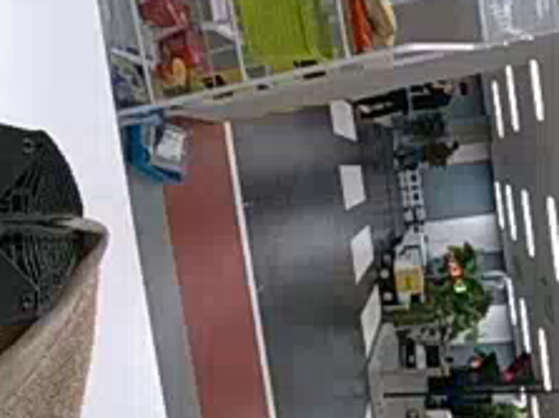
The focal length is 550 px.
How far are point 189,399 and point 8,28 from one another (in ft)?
6.851

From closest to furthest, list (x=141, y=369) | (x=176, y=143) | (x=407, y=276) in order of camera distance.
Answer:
(x=141, y=369)
(x=176, y=143)
(x=407, y=276)

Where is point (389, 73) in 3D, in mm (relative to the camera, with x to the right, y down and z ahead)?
(465, -573, 2330)

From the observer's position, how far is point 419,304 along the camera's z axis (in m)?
8.860

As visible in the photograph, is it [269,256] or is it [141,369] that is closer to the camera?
[141,369]

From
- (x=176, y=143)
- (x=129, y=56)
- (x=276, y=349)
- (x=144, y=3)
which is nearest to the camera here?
(x=144, y=3)

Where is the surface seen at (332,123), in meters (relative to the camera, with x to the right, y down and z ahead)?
(0.626, -1.024, 6.594)

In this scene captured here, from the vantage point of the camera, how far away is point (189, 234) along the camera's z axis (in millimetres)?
2481

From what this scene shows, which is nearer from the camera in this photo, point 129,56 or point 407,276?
point 129,56

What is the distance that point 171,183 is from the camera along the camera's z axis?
7.801 ft

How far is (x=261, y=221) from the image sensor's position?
3.546 meters

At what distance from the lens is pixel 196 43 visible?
1.593 m

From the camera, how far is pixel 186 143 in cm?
220.4

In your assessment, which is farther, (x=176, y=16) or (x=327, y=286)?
(x=327, y=286)

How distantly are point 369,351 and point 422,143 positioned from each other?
5.409 meters

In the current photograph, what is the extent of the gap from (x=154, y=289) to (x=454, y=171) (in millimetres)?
9840

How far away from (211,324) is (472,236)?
9385mm

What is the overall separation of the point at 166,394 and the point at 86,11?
1847 millimetres

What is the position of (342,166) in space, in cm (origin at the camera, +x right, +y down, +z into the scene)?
(78.9, -54.0, 696.7)

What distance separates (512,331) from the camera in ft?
35.520

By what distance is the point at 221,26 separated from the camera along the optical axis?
1832 millimetres

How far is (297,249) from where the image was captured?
429.3 centimetres

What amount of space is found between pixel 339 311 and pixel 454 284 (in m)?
4.168
